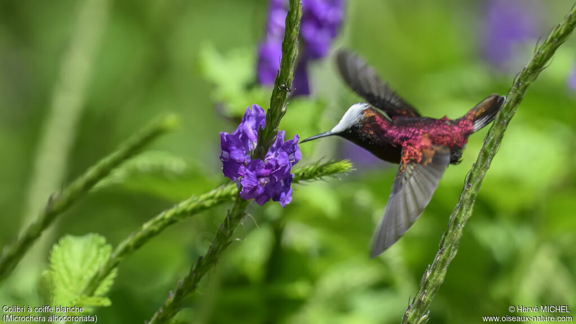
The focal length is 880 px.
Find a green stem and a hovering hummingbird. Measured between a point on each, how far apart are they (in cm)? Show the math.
Green stem: pixel (196, 208), depth ≈ 24.9 cm
Hovering hummingbird: pixel (403, 143), depth ≈ 27.9 cm
Gap in the image plane ≈ 6.5 cm
Depth gap = 27.9 − 24.9 = 3.0 cm
Total distance = √(gap in the image plane² + depth gap²) = √(6.5² + 3.0²) = 7.2 cm
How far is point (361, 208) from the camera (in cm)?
40.2
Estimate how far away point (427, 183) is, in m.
0.262
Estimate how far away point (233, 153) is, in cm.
24.6
